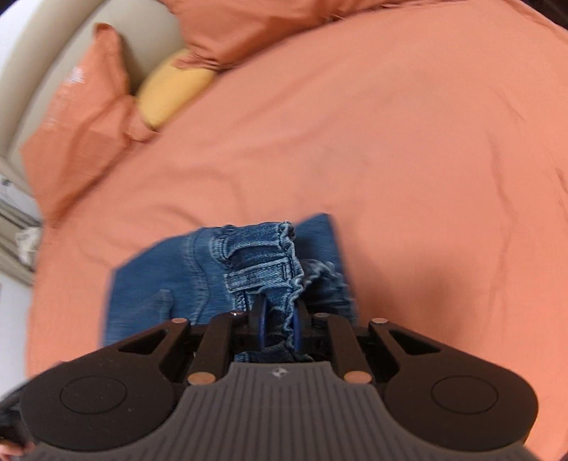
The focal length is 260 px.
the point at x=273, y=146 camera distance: 344 mm
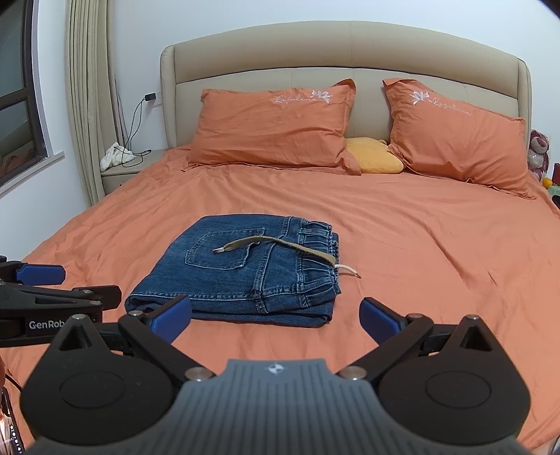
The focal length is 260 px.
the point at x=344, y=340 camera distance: 330 mm
